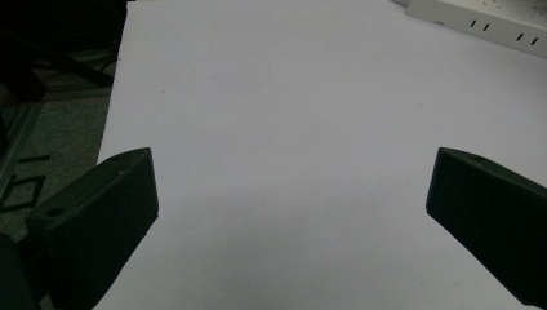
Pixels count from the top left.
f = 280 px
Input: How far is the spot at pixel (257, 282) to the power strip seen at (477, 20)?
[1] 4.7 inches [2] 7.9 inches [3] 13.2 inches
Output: [3] 13.2 inches
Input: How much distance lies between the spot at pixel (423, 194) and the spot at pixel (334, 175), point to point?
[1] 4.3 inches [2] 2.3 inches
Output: [2] 2.3 inches
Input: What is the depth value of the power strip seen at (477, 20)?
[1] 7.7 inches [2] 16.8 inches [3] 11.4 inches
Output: [3] 11.4 inches
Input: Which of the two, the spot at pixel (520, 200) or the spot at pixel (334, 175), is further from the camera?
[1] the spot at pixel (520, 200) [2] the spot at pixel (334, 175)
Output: [2] the spot at pixel (334, 175)
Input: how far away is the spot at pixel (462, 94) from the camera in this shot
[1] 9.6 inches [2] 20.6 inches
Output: [1] 9.6 inches
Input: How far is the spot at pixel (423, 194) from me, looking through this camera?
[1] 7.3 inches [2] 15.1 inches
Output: [1] 7.3 inches
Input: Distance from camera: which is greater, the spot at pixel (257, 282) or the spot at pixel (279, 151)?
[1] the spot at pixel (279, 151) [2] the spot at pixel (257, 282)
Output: [1] the spot at pixel (279, 151)
